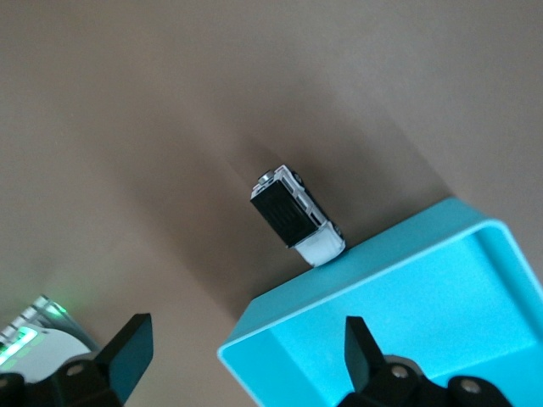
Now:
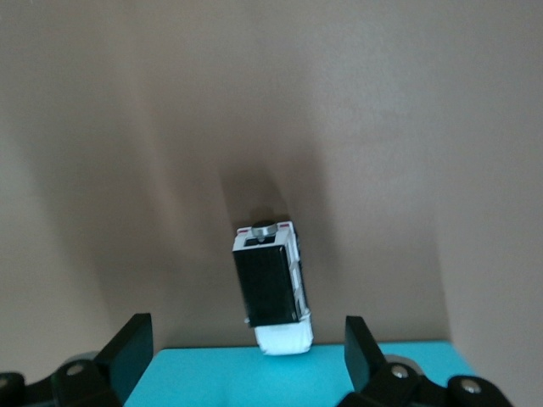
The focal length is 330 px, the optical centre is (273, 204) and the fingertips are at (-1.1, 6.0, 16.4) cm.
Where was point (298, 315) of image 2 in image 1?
[316, 224]
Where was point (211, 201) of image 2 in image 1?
[229, 179]
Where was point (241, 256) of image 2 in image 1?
[256, 201]
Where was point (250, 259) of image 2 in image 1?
[263, 199]
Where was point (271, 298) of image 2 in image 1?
[290, 219]
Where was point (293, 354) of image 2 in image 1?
[334, 257]
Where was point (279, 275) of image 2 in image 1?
[287, 202]
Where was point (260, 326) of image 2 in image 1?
[296, 245]
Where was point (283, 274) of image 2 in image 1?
[289, 199]
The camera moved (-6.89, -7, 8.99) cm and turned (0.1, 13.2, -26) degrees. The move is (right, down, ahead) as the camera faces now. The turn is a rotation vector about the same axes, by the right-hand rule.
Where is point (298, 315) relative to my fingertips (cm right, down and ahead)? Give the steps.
Match in image 1: (316, 224)
Lens distortion: small
Corrected for the turn = (316, 224) rotated by (-0.1, -13.2, 26) degrees = (229, 224)
Shift in y = 224 - 315 = -91 px
Pixels from centre = 224 - 204 = 20 px
Depth = (focal length × move down - pixels from centre × move ahead) / shift = (330 × (-7) - 20 × 8.99) / (-91) = (-2310 - 179.8) / (-91) = -2489.8 / (-91) = 27.4 cm
Right of the camera = (x - centre x) × depth / focal length = (298 - 273) × 27.4 / 330 = 2.1 cm
Down from the camera = (y - centre y) × depth / focal length = (315 - 204) × 27.4 / 330 = 9.2 cm
Offset = (right, down, depth) - fingertips = (2.1, 9.2, 27.4) - (-1.1, 6.0, 16.4) = (3.2, 3.2, 11.0) cm
Is that point where the fingertips would close? no
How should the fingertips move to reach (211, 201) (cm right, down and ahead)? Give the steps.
Match in image 1: (229, 179)
Lens distortion: small
Corrected for the turn = (229, 179) rotated by (-0.1, -13.2, 26) degrees = (167, 143)
Shift in y = 143 - 201 = -58 px
Pixels from centre = 143 - 204 = -61 px
Depth = (focal length × move down - pixels from centre × move ahead) / shift = (330 × (-7) - (-61) × 8.99) / (-58) = (-2310 - (-548.39)) / (-58) = -1761.61 / (-58) = 30.4 cm
Right of the camera = (x - centre x) × depth / focal length = (211 - 273) × 30.4 / 330 = -5.7 cm
Down from the camera = (y - centre y) × depth / focal length = (201 - 204) × 30.4 / 330 = -0.3 cm
Offset = (right, down, depth) - fingertips = (-5.7, -0.3, 30.4) - (-1.1, 6.0, 16.4) = (-4.6, -6.3, 14.0) cm
Is that point where the fingertips would close? no
